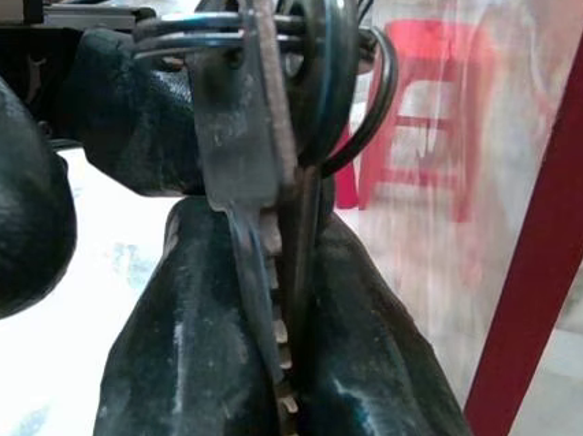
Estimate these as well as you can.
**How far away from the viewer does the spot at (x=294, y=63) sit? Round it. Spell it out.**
Seven centimetres

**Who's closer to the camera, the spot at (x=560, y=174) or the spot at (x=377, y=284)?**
The spot at (x=377, y=284)

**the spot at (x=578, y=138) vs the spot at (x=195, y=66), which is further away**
The spot at (x=578, y=138)

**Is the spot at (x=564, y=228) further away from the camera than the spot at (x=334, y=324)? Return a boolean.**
True

